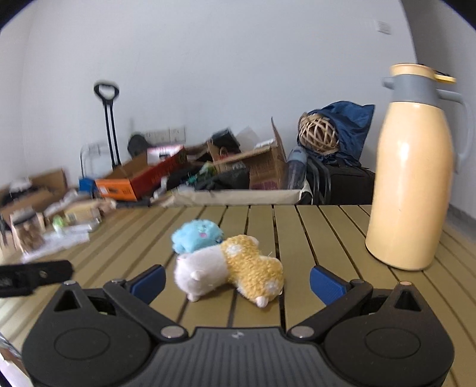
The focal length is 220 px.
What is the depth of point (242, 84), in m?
0.974
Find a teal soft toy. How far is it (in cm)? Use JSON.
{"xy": [197, 234], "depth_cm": 36.4}
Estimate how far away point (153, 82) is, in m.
0.996
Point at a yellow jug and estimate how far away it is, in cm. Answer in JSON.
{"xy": [415, 159], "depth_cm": 22.4}
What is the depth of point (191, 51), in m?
0.922
